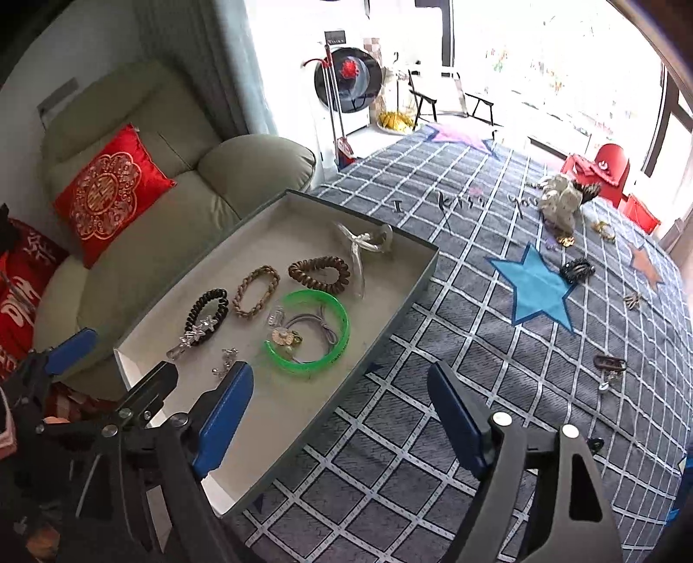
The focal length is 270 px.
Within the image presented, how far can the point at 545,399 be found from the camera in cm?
17.1

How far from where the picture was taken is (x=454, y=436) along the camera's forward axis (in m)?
0.079

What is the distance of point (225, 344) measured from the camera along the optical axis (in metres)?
0.234

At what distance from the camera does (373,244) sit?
0.847ft

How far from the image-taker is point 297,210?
0.318m

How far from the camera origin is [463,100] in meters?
1.242

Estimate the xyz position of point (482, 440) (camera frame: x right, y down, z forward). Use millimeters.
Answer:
(44, 44, 64)

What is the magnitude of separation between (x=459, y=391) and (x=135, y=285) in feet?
2.055

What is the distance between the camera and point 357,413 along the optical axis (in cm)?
19.4

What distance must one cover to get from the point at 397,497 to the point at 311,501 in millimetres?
64

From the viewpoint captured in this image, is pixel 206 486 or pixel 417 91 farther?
pixel 417 91

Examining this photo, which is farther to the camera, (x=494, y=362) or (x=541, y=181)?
(x=541, y=181)

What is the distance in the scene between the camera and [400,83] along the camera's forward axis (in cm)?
135.8

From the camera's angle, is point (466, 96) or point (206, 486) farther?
point (466, 96)

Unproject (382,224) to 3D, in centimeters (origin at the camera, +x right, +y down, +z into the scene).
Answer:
(4.4, -7.2, 26.0)

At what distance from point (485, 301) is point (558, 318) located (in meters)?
0.094

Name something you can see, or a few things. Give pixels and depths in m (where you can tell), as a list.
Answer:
- pale figurine (563,199)
- braided bracelet (256,290)
- cover (433,433): 0.177 m
- star clip (204,321): 0.232 m
- brown clip (609,362)
- green bangle (334,342)

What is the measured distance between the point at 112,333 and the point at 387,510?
63.3 centimetres
